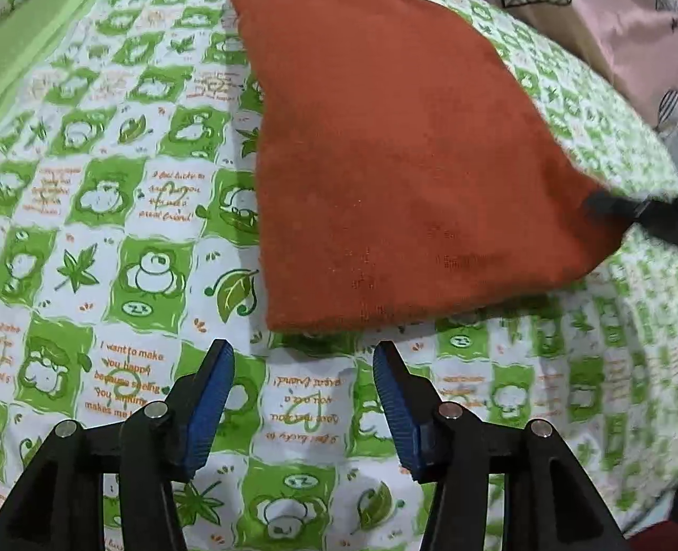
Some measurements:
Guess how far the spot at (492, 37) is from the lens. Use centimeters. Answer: 31.1 centimeters
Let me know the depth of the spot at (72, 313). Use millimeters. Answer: 114 millimeters
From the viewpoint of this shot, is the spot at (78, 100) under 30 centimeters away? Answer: Yes
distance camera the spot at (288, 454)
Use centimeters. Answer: 12.3 centimeters
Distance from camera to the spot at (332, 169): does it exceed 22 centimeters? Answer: No
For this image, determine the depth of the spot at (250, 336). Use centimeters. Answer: 13.7 centimeters
